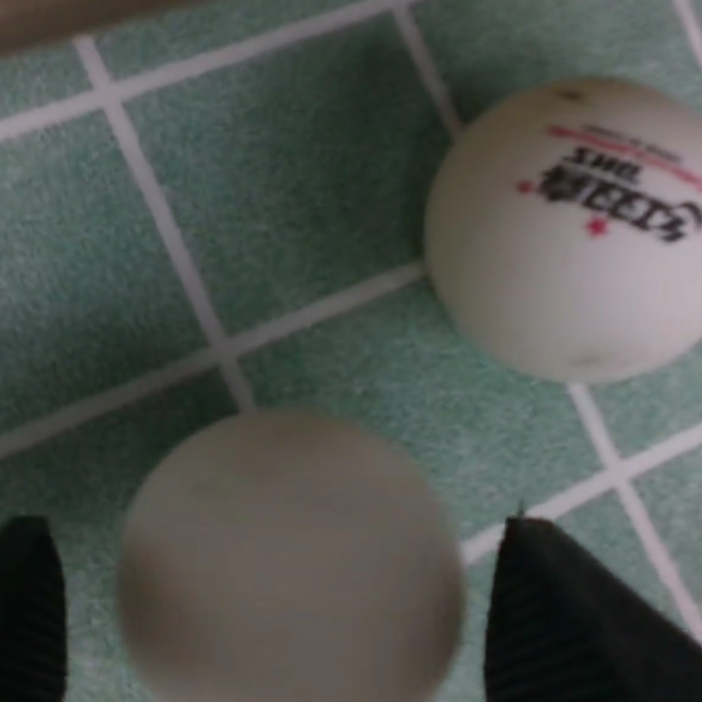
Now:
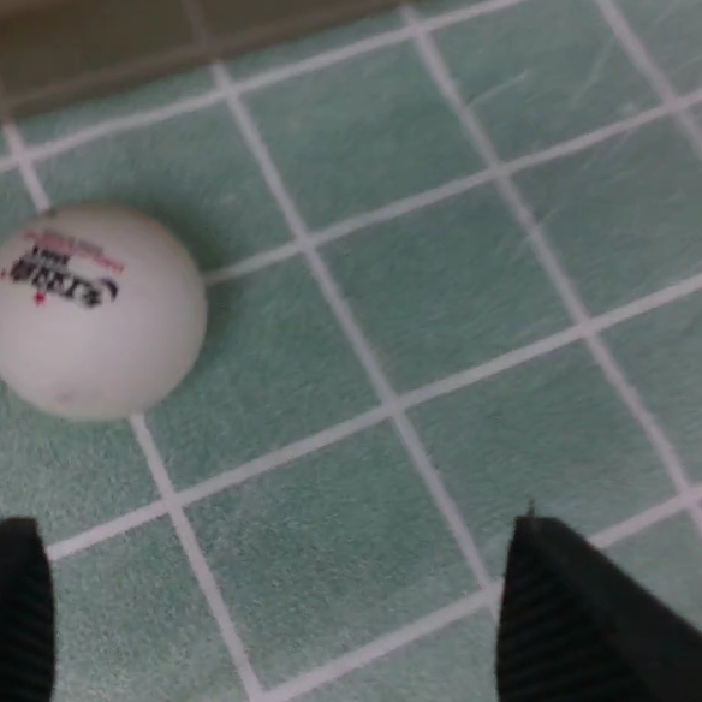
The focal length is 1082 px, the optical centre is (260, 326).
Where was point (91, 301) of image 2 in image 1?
[672, 233]
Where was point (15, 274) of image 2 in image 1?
[549, 190]
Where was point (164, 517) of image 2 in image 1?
[611, 490]
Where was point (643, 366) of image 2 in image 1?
out of view
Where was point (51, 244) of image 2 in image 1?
[605, 147]
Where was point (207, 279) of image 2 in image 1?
hidden
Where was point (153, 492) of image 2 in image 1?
[595, 458]
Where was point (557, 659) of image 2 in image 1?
on the gripper
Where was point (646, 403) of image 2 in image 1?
out of view
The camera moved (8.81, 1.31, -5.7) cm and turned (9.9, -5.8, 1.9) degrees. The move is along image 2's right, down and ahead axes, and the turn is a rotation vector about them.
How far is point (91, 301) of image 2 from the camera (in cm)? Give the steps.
Same point in image 1: (672, 233)
Lens distortion: small
Without the rotation = (672, 233) rotated by (-9.9, 5.8, -1.9) degrees = (802, 404)
Shift in x = 802 - 91 = 711 px
Pixels from centre = 802 - 260 = 542 px
Depth = (focal length · move right - pixels from centre · move ahead) / shift = (1082 · 8.81 - 542 · (-5.7)) / 711 = (9532.42 - (-3089.4)) / 711 = 12621.82 / 711 = 17.8 cm
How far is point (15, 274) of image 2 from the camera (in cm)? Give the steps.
Same point in image 1: (549, 190)
Lens distortion: small
Without the rotation = (549, 190) rotated by (-9.9, 5.8, -1.9) degrees = (666, 365)
Shift in x = 666 - 15 = 651 px
Pixels from centre = 666 - 260 = 406 px
Depth = (focal length · move right - pixels from centre · move ahead) / shift = (1082 · 8.81 - 406 · (-5.7)) / 651 = (9532.42 - (-2314.2)) / 651 = 11846.62 / 651 = 18.2 cm
